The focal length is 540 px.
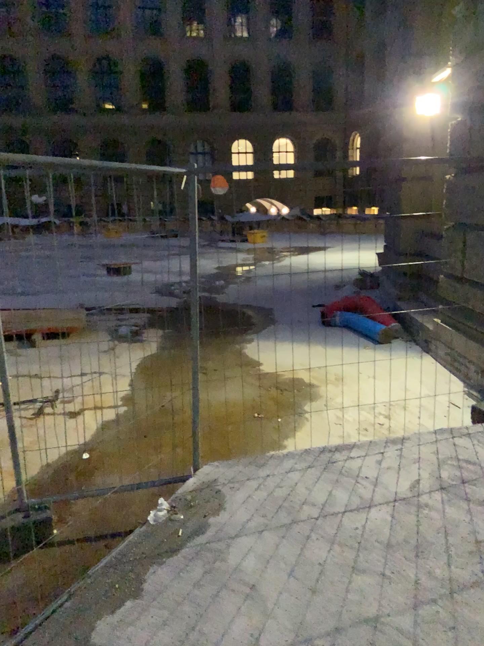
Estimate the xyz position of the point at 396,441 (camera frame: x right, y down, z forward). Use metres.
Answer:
(0.94, 0.77, 3.27)

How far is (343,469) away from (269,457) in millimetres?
448

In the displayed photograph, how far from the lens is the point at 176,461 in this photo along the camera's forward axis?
123 inches

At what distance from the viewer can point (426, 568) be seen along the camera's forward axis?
7.23 ft

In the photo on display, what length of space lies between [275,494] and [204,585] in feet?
2.32

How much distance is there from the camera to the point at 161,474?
3.04m

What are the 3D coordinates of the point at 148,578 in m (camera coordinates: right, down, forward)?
(-0.39, 1.10, 2.26)

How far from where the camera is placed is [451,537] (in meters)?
2.37

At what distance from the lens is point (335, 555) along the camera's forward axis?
7.60ft

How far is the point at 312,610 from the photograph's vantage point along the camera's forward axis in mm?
2047

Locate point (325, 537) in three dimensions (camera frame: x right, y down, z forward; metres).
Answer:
(0.38, 1.01, 2.44)

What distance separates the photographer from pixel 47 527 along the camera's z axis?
9.44ft

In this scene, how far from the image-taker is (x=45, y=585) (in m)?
2.42

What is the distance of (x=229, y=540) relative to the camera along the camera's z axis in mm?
2465
